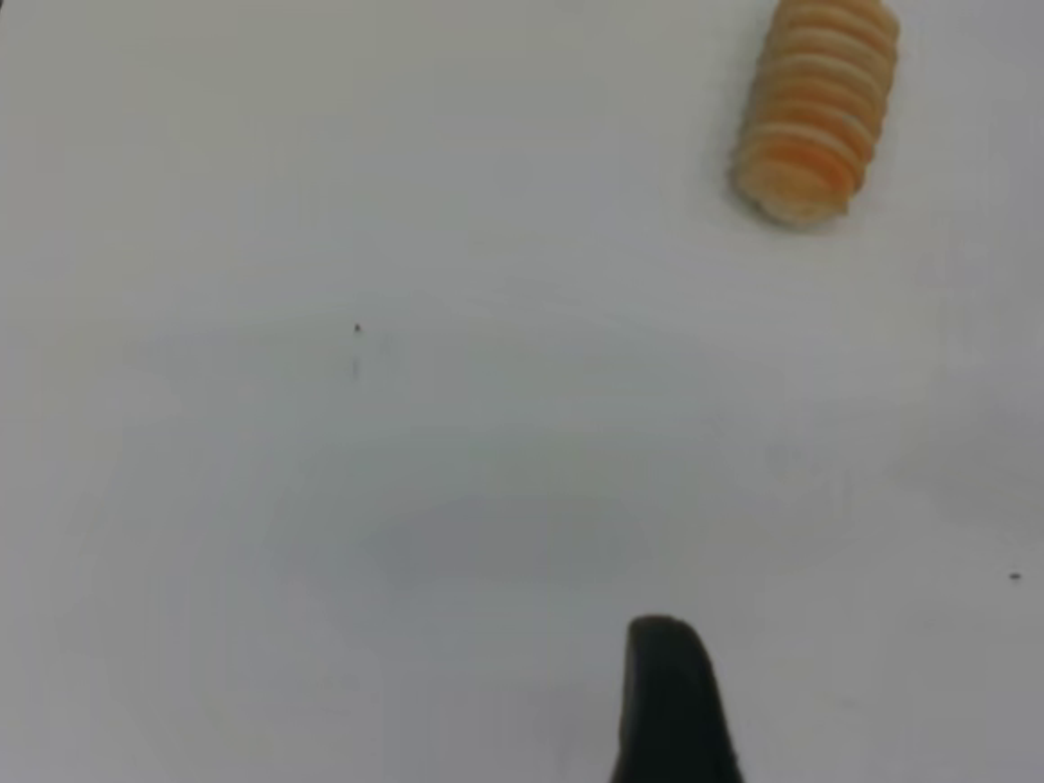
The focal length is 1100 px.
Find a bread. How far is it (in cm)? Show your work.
Position in the image: (818, 103)
Endpoints: (753, 91), (880, 125)
Span in pixels = sqrt((880 - 753)^2 + (125 - 91)^2) = 131 px
Actual span: about 6.1 cm
Depth = focal length * actual span / span in pixels = 1100 * 6.1 / 131 = 51.2 cm
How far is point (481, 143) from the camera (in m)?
0.561
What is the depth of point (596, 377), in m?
0.498
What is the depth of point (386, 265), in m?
0.529
